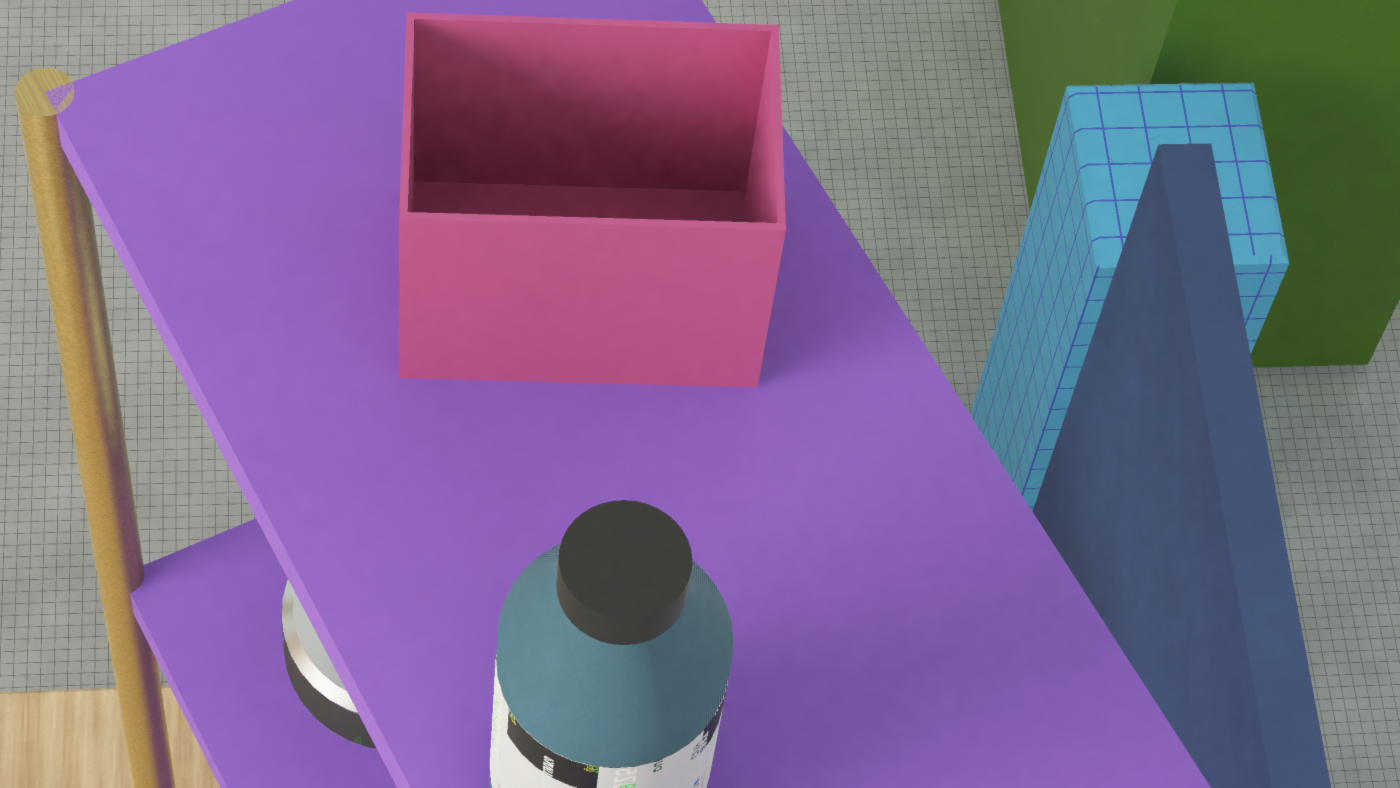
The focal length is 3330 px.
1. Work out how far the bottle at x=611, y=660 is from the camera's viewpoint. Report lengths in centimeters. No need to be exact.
around 75 cm
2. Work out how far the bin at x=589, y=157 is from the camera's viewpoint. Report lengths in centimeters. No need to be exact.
around 93 cm
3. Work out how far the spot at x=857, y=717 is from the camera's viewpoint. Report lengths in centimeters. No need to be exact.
around 87 cm
